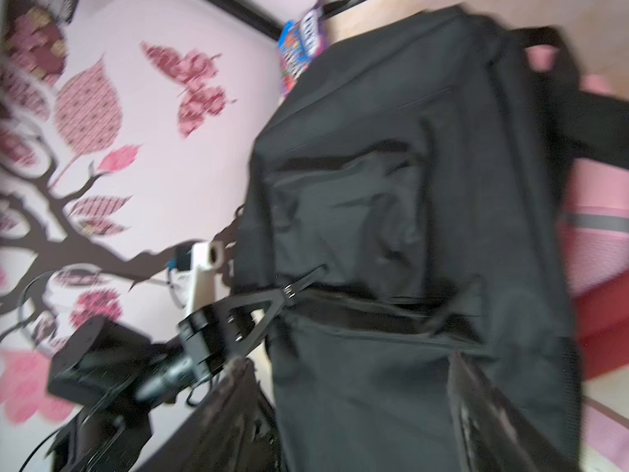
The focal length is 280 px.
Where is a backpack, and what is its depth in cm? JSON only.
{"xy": [420, 143], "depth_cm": 22.2}
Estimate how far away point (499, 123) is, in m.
0.184
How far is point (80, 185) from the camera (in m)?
0.512
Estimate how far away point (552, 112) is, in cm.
18.3
